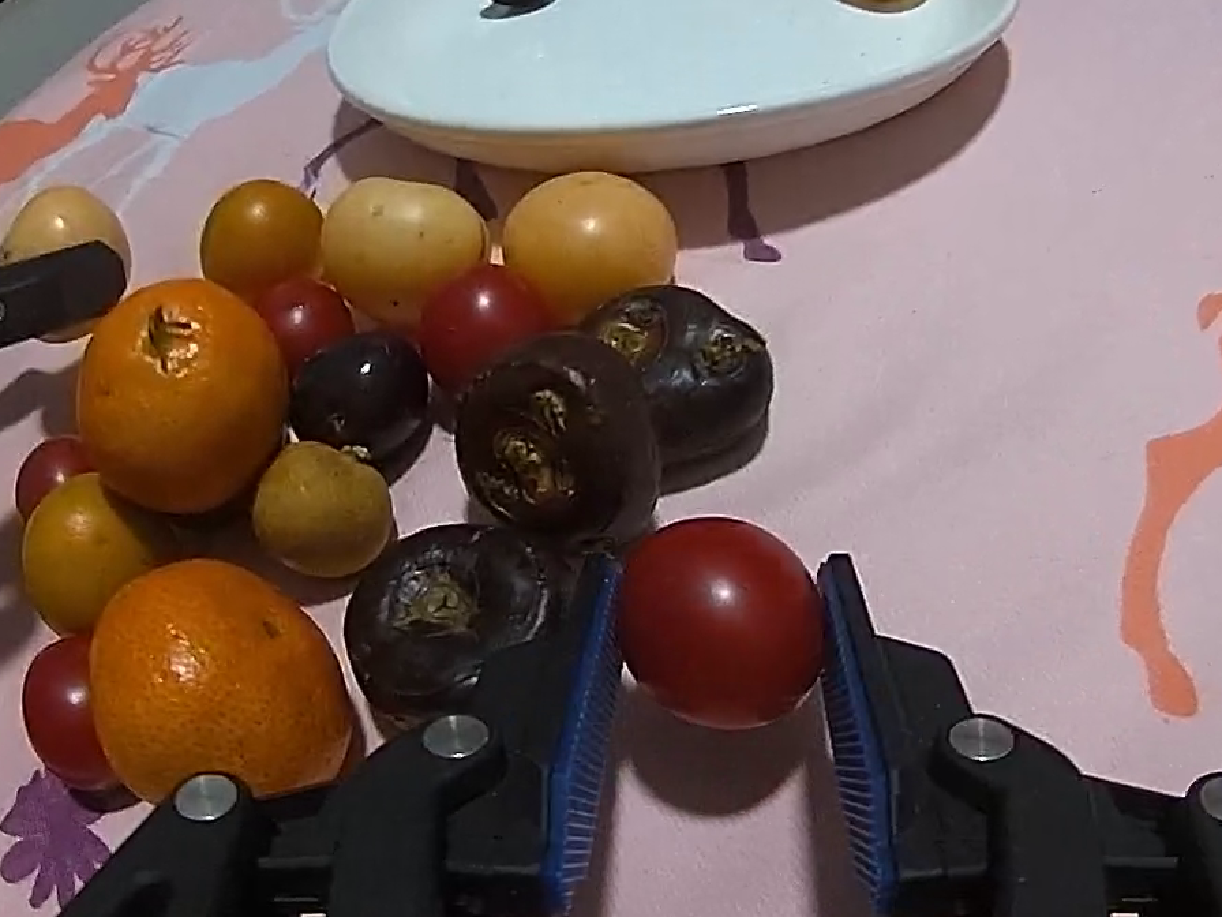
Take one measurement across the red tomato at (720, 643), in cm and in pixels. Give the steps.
Actual span: about 2.9 cm
Endpoints: (720, 517), (720, 729)
Span in pixels = 729 - 517 = 212 px
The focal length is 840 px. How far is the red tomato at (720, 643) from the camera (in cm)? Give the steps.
Depth = focal length * actual span / span in pixels = 840 * 2.9 / 212 = 11.5 cm
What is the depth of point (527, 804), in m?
0.068
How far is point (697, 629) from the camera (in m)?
0.106
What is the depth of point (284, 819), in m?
0.065
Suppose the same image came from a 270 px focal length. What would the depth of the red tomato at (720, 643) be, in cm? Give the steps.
Depth = focal length * actual span / span in pixels = 270 * 2.9 / 212 = 3.7 cm
